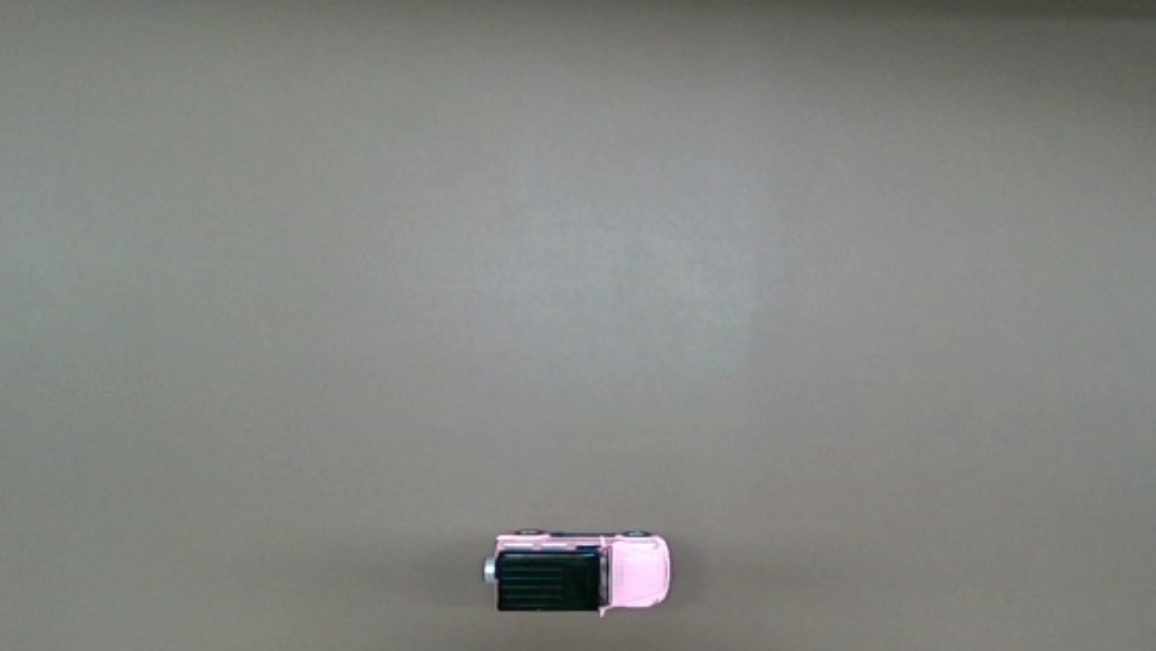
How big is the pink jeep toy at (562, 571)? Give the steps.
True span: about 13.0 cm
Endpoints: (485, 570), (668, 573)
Span in the image = sqrt((668 - 485)^2 + (573 - 570)^2) = 183 px
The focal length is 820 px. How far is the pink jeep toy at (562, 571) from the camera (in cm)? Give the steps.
Distance = focal length * true span / span in the image = 820 * 13.0 / 183 = 58.3 cm
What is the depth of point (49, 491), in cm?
59.9
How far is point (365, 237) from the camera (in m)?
0.61
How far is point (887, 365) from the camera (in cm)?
61.8
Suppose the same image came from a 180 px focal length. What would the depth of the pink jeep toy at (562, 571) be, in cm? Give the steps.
Distance = focal length * true span / span in the image = 180 * 13.0 / 183 = 12.8 cm
